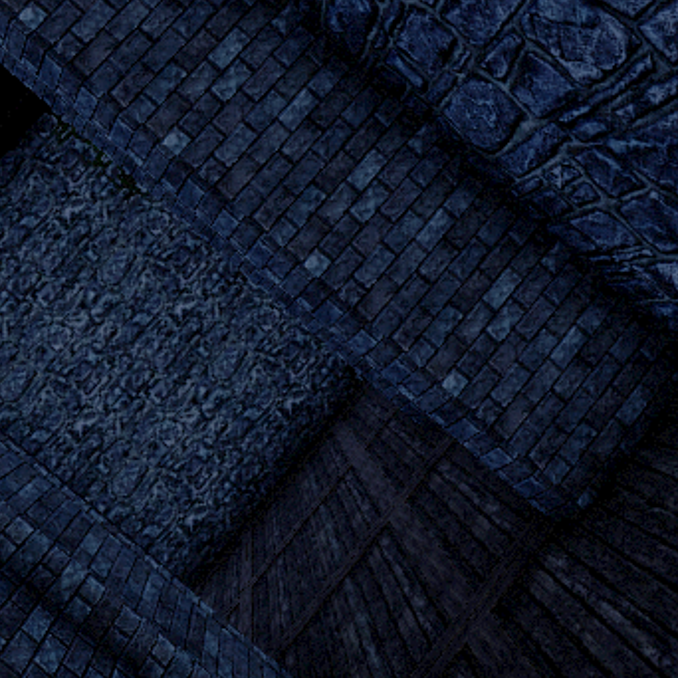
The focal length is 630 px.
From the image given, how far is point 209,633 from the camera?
258 inches

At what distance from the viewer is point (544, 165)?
446cm

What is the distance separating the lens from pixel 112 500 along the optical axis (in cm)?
1503

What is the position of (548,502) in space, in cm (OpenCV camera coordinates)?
(175, 134, 562)

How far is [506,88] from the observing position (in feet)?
12.9

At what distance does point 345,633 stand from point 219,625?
1514 mm

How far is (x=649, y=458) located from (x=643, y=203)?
2.28m

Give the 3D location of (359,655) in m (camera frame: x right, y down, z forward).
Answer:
(0.19, 3.21, 6.96)

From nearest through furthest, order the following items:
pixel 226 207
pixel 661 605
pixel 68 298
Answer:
pixel 661 605 < pixel 226 207 < pixel 68 298

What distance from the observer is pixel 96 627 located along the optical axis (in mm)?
5108

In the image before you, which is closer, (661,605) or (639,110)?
(639,110)

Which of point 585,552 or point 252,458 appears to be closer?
point 585,552

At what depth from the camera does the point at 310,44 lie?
5008 millimetres

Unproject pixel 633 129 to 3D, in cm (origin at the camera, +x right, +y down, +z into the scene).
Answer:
(162, -117, 347)

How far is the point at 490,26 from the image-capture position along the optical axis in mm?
3512

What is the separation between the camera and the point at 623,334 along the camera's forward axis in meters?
5.51

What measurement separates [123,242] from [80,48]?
10.4 meters

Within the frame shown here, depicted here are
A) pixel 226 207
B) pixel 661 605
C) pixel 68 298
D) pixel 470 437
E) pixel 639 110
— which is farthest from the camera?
pixel 68 298

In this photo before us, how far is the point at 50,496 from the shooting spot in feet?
20.8

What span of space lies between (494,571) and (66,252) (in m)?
12.3

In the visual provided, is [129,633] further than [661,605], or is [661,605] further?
[129,633]

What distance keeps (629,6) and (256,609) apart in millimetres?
9995

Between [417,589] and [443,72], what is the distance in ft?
16.8
